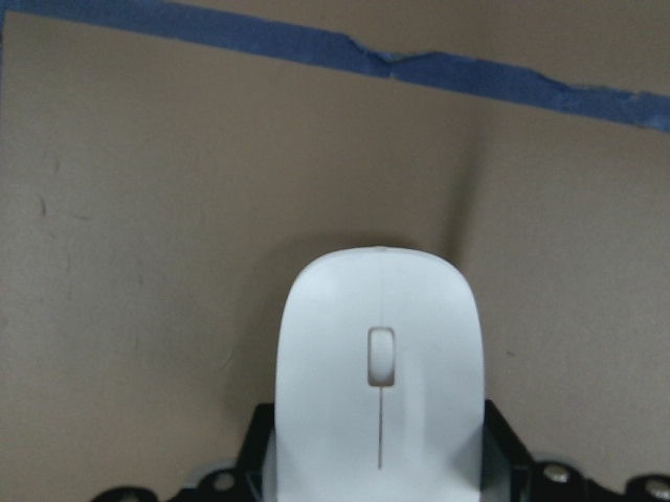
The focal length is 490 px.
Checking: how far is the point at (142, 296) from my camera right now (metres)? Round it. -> 0.15 m.
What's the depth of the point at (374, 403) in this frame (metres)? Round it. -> 0.13 m.
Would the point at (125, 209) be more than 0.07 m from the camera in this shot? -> Yes.
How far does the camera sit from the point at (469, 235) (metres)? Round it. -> 0.15 m.
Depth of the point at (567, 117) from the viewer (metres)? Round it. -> 0.14 m.
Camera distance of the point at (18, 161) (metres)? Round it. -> 0.15 m.
